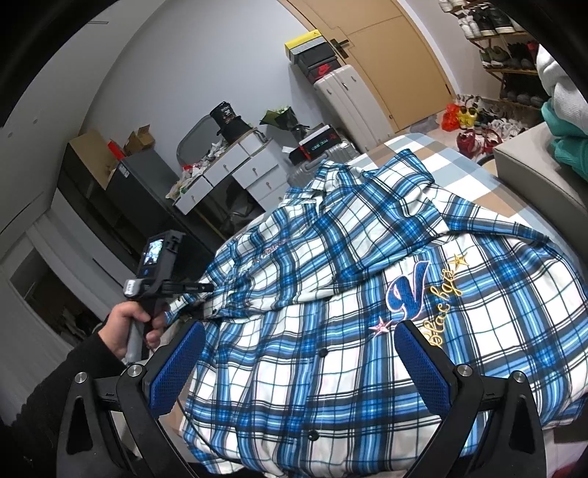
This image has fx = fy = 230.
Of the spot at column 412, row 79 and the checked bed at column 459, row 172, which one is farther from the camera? the spot at column 412, row 79
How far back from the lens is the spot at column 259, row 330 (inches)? 13.1 inches
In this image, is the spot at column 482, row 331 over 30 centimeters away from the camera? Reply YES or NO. NO
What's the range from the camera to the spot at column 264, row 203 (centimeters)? 168.9 centimeters
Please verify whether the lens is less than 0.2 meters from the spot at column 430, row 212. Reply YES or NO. NO
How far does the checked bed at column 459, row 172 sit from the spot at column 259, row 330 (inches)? 16.5 inches
